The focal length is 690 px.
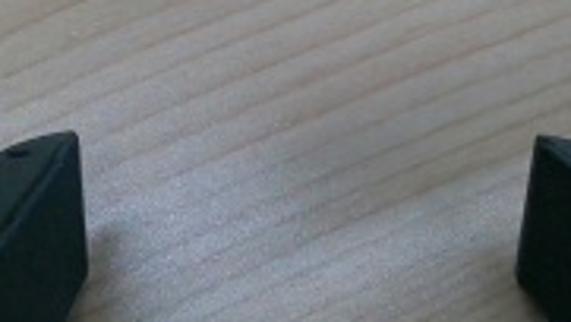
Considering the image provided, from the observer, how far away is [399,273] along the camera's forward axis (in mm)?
109

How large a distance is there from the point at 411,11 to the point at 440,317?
59 mm

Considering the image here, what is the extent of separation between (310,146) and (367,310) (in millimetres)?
29

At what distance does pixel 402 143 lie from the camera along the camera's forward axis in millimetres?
120

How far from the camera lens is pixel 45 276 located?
0.079 m

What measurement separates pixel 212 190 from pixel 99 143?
0.022 metres

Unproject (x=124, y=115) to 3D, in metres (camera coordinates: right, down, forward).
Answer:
(-0.028, -0.008, 0.119)

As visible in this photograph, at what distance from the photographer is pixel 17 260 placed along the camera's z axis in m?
0.071

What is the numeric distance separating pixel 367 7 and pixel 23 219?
0.083m

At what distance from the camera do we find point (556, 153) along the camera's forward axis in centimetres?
8.4

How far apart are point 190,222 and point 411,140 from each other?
0.040 meters

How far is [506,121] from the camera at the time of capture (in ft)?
0.403

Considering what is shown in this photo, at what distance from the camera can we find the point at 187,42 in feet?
0.416

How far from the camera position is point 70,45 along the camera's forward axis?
12.5cm

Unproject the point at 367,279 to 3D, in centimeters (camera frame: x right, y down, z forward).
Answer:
(1.2, 1.8, 10.8)

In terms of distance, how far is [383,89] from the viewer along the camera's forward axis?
4.90 inches

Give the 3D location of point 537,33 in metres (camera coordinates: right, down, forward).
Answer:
(0.047, -0.024, 0.133)
